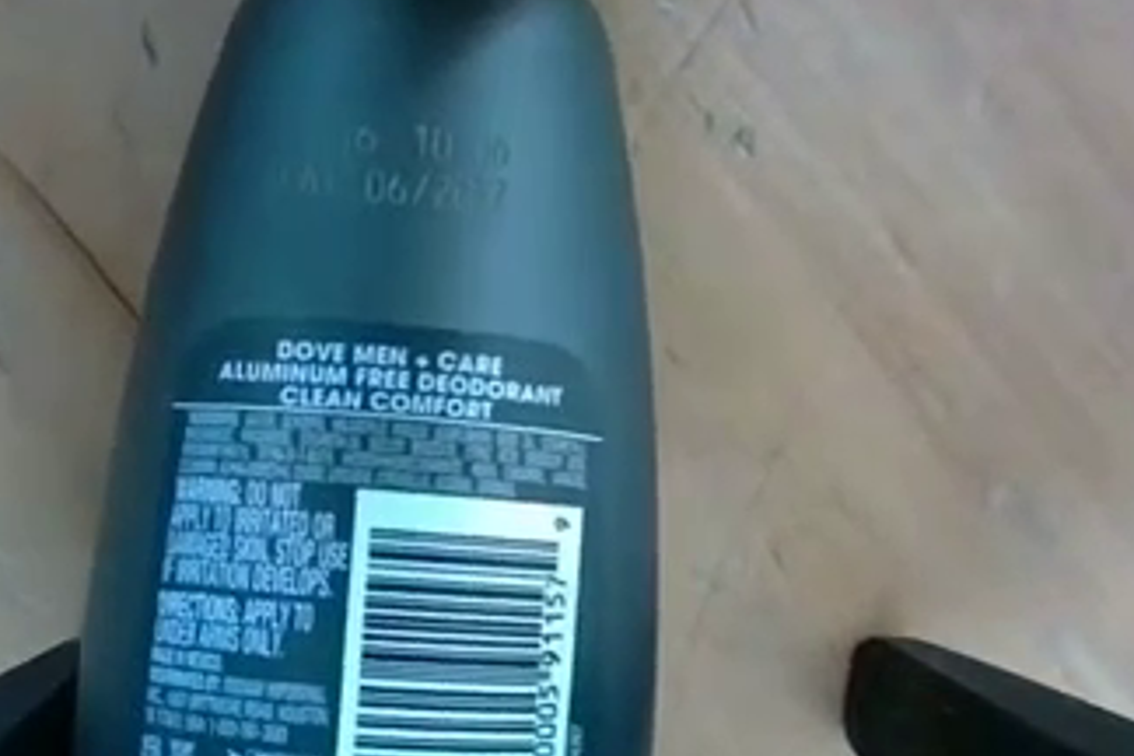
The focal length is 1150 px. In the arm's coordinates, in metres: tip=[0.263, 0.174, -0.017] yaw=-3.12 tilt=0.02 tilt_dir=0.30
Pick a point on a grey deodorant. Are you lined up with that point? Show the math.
Grey deodorant: pixel (386, 586)
Going straight down, the gripper lands at: (520, 705)
Error right in the image ~ -0.010 m
Error up in the image ~ 0.027 m
Image right, in the arm's axes = (cos(yaw), sin(yaw)) = (cos(-3.12), sin(-3.12)) = (-1.000, -0.022)
Image up, in the arm's axes = (-sin(yaw), cos(yaw)) = (0.022, -1.000)
Move = error right * image right + error up * image up = -0.010 * (-1.000, -0.022) + 0.027 * (0.022, -1.000) = (0.011, -0.027) m
Goal = tip + move = (0.263, 0.174) + (0.011, -0.027) = (0.274, 0.147) m
Length of the move = sqrt(0.011**2 + (-0.027)**2) = 0.029 m
Lined up (within 0.02 m)? 0.029 >= 0.02, so no
